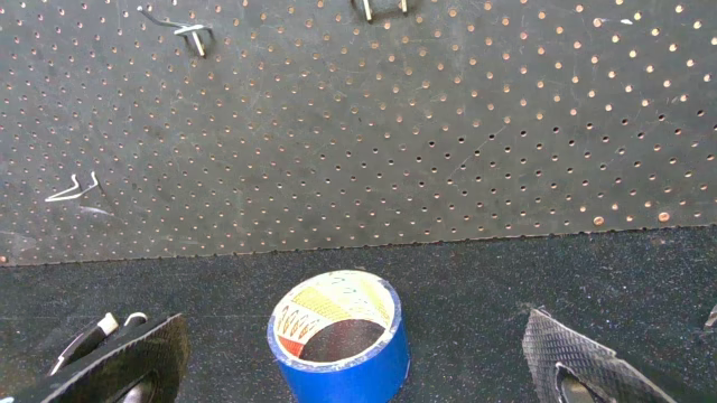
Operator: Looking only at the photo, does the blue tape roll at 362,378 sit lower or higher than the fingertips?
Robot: lower
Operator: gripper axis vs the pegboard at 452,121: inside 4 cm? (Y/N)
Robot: N
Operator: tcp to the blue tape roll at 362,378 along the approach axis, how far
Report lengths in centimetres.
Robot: ~6.8 cm
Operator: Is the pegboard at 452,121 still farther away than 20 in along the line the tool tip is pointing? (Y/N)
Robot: N
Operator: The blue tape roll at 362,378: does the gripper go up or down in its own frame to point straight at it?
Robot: down
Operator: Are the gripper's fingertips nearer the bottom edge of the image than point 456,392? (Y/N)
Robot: N
